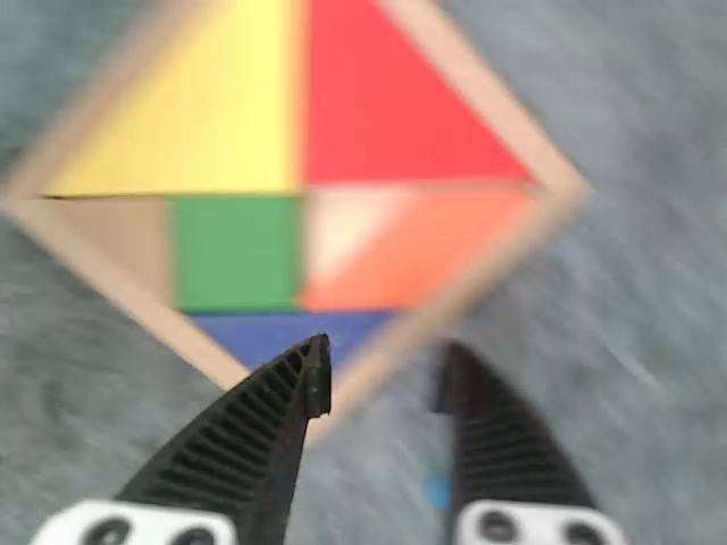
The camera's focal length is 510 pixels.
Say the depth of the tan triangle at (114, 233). 15.0 cm
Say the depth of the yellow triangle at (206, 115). 14.1 cm
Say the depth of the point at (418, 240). 15.4 cm
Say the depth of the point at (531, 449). 9.2 cm
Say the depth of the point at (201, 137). 14.3 cm
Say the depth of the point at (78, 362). 16.8 cm
